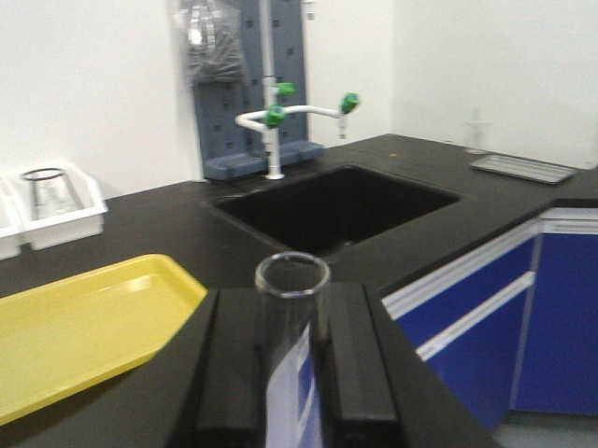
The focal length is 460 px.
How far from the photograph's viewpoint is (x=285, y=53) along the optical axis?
55.23 inches

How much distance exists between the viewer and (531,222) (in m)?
1.130

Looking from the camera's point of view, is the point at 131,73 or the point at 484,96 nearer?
the point at 131,73

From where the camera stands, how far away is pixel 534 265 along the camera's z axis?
4.028ft

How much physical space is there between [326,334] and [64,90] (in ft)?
3.820

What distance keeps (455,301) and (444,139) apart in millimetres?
826

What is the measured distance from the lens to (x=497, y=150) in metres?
1.521

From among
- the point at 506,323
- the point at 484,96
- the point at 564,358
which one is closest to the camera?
the point at 506,323

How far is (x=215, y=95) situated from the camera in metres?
1.299

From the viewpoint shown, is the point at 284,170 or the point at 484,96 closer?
the point at 284,170

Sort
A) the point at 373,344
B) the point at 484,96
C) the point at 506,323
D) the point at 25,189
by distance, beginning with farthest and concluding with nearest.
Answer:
the point at 484,96, the point at 506,323, the point at 25,189, the point at 373,344

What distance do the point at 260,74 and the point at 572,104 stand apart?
891 mm

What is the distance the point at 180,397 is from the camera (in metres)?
0.075

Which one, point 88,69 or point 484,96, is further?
point 484,96

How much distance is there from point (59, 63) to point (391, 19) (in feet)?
3.782

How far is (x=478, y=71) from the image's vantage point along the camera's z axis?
1501 mm

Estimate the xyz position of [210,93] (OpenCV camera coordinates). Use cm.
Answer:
(-21.8, -30.6, 128.7)

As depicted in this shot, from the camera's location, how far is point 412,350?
0.092 m

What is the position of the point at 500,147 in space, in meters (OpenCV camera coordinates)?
(0.686, -0.184, 1.508)

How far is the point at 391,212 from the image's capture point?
4.399ft

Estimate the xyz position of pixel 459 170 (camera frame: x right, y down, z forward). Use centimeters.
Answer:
(50.1, -9.8, 136.4)

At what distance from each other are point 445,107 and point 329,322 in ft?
5.469

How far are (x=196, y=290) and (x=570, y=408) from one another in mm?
1271
